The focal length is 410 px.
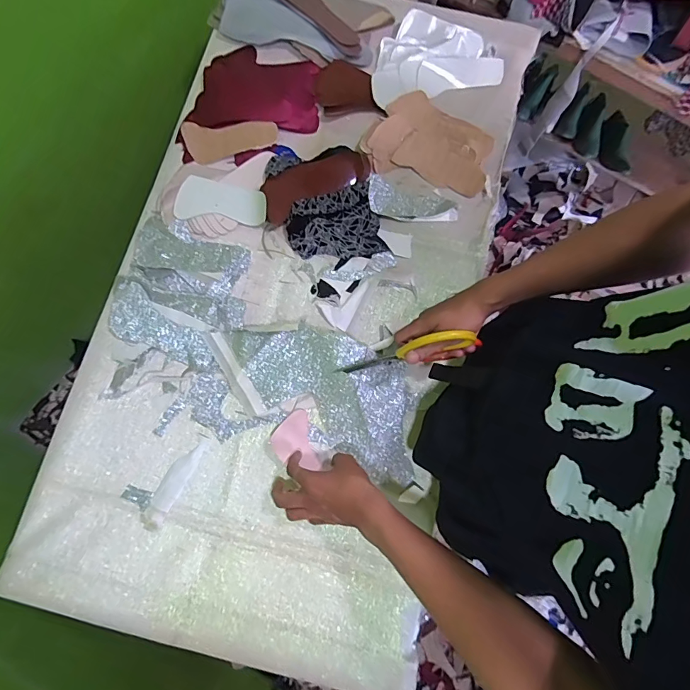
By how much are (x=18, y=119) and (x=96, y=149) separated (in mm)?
176

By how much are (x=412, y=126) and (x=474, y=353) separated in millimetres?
453

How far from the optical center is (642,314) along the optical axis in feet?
0.995

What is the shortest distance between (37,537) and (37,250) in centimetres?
78.5

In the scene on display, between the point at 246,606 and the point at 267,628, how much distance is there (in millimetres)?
42

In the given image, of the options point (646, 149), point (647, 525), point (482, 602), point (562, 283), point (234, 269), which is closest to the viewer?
point (647, 525)

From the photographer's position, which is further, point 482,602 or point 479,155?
point 479,155

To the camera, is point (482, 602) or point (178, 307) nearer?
point (482, 602)

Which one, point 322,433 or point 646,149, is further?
point 646,149

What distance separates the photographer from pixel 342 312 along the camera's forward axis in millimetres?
684

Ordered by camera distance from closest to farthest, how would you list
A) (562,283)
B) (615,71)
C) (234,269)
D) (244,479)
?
(562,283) < (244,479) < (234,269) < (615,71)

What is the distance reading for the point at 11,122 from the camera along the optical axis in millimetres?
885

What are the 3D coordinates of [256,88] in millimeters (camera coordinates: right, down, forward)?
(-163, -469, 742)

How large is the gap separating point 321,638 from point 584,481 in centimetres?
46.8

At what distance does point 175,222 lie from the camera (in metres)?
0.698

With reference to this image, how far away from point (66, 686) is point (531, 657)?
31.94 inches

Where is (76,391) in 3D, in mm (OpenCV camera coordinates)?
(-428, 74, 648)

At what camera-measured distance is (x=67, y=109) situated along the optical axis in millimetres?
952

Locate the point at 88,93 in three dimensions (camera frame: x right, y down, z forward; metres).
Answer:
(-0.608, -0.596, 0.960)

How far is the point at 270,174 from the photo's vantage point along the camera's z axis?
0.699 m

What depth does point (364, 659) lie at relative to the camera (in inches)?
22.26

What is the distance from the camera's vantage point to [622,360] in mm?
297

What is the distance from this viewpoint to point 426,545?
441 mm
